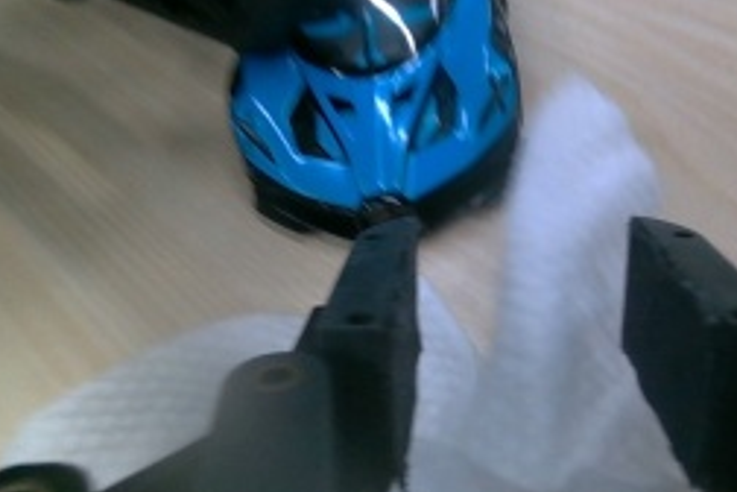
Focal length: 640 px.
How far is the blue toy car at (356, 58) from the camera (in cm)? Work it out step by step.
Physical span ≈ 6.3 cm
Opposite edges: (244, 58), (513, 58)
Span in pixels = 513 - 244 = 269 px
Depth = focal length * physical span / span in pixels = 640 * 6.3 / 269 = 15.0 cm
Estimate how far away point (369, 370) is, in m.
0.071
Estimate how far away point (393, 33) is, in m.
0.148
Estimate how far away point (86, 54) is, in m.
0.189
